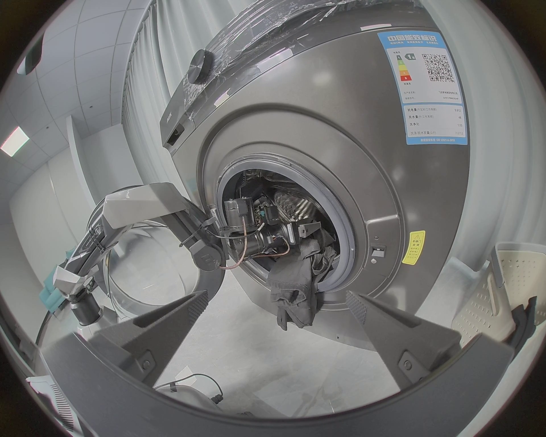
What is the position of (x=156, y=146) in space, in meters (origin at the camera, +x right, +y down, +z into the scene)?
(-1.402, -0.858, 1.381)

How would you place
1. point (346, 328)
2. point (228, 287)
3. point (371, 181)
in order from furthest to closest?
point (228, 287)
point (346, 328)
point (371, 181)

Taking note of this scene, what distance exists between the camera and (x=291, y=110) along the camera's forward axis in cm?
14.6

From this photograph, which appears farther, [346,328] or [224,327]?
[224,327]

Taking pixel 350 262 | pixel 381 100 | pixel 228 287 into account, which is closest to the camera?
pixel 381 100

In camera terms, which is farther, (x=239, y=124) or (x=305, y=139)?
(x=239, y=124)

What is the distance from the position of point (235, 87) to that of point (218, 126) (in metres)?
0.076

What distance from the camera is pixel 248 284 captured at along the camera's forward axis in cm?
52.9

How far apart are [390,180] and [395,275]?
5.68 inches

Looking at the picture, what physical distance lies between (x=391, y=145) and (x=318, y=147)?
7.8cm

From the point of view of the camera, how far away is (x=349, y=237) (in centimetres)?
19.3

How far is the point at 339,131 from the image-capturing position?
0.430ft

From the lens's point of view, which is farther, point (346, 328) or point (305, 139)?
point (346, 328)

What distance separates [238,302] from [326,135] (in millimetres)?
816

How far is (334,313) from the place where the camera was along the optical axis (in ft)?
1.016

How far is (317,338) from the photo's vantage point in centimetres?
44.6

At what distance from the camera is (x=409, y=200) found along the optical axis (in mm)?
121

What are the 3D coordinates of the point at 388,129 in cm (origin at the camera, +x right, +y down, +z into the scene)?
(10.7, -8.2, 10.2)

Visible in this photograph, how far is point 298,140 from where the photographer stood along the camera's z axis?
167mm

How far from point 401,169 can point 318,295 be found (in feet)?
1.011

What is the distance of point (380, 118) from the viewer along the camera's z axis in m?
0.101

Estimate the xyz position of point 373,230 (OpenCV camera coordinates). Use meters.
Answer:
(0.131, 0.016, 0.170)

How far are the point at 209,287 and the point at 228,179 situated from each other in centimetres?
35.8
